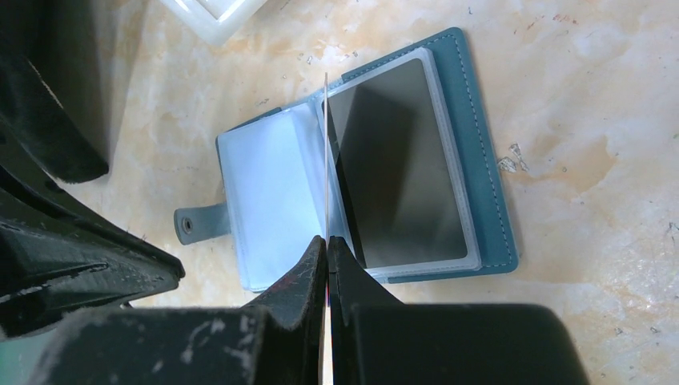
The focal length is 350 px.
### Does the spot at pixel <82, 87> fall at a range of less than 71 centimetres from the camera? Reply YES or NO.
YES

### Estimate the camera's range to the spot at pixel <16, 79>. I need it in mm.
roughly 254 millimetres

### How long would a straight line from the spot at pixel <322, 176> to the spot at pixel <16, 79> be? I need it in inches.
roughly 10 inches

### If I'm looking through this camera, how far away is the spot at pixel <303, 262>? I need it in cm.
roughly 11 centimetres

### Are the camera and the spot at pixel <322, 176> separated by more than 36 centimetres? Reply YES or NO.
NO

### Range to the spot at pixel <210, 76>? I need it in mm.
roughly 232 millimetres

